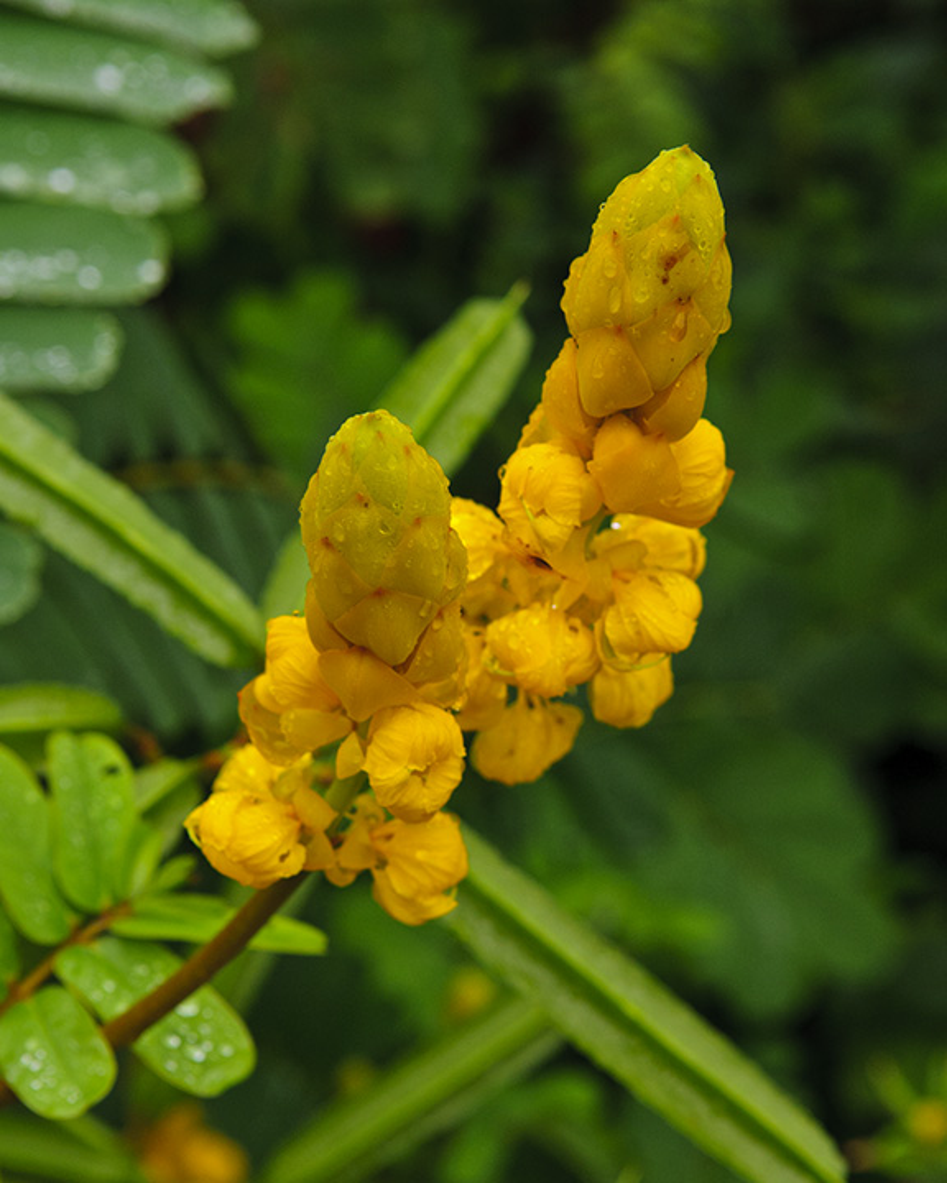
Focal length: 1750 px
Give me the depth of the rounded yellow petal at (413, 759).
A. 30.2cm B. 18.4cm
A
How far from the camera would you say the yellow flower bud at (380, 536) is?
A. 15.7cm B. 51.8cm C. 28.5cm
C
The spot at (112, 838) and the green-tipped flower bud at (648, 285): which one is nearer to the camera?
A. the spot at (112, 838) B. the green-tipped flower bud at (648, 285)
B
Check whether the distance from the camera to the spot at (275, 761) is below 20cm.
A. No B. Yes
A
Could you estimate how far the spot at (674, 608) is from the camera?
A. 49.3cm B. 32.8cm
B
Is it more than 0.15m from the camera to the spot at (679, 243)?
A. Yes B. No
A
